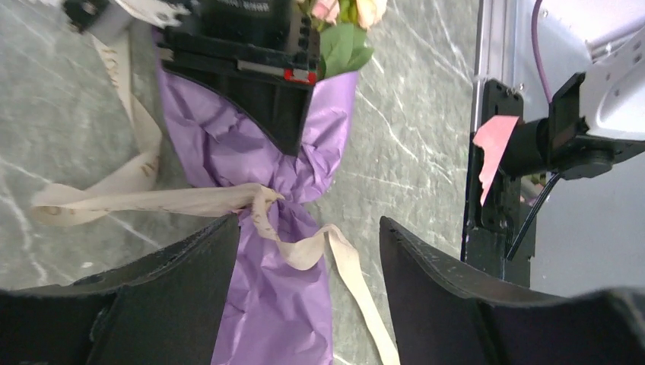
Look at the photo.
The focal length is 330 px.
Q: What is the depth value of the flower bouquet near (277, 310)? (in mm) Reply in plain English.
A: Depth: 202 mm.
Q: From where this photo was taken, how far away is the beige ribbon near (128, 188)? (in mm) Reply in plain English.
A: 229 mm from the camera.
